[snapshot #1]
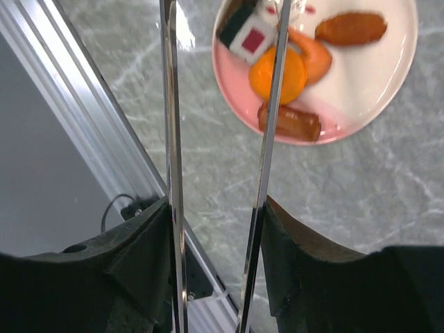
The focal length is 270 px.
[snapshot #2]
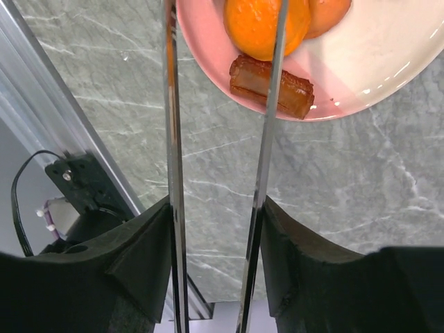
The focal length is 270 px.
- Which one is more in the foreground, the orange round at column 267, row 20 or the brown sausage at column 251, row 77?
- the orange round
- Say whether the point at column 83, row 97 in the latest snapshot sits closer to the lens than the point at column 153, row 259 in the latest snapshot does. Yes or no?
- no
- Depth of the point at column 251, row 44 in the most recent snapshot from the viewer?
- 19.1 cm
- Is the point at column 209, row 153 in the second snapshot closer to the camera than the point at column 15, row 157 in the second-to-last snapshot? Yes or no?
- yes
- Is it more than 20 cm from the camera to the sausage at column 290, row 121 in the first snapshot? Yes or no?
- yes
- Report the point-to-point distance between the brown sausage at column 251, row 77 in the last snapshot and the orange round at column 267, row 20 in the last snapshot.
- 5.1 cm
